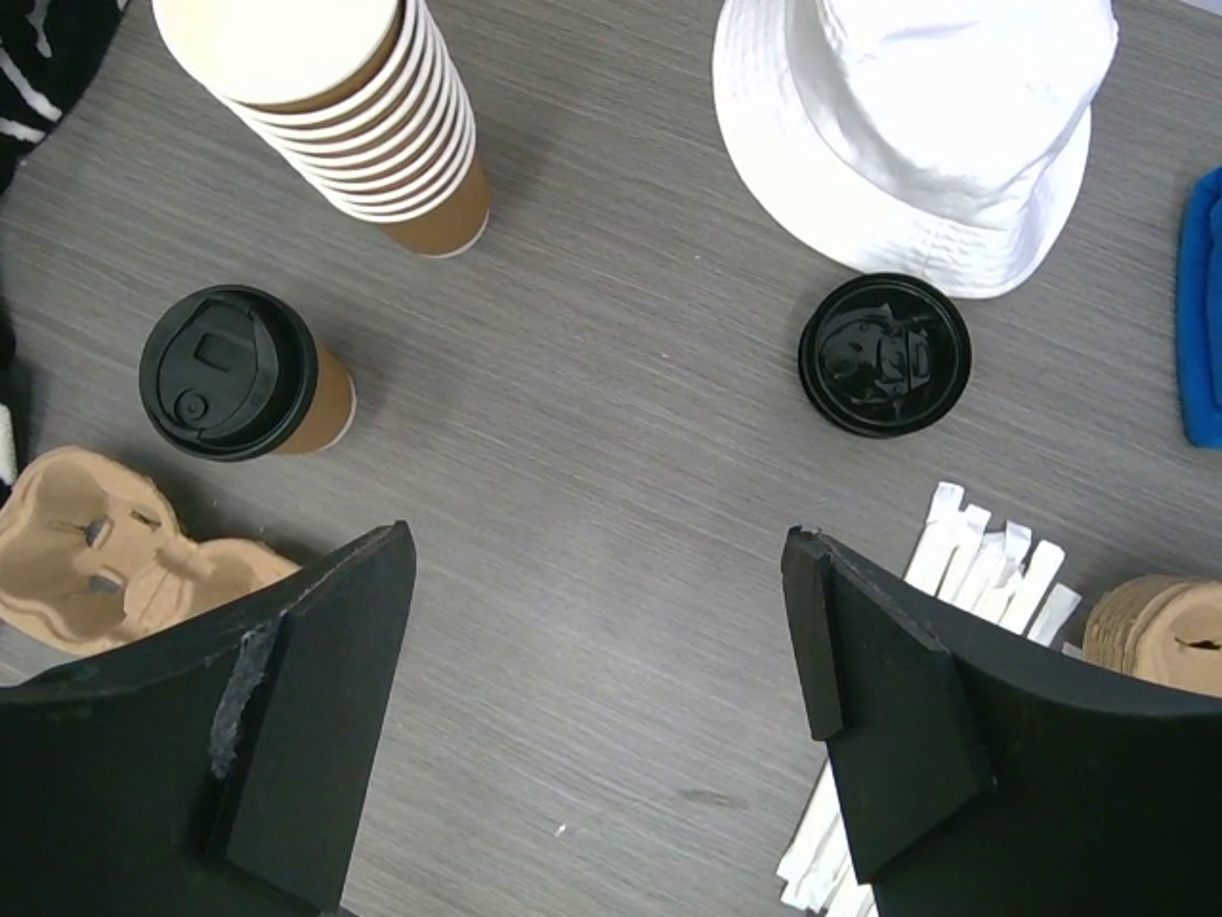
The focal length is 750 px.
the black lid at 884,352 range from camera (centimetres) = 42.1
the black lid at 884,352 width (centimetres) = 9.1
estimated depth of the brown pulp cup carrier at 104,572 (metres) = 0.452
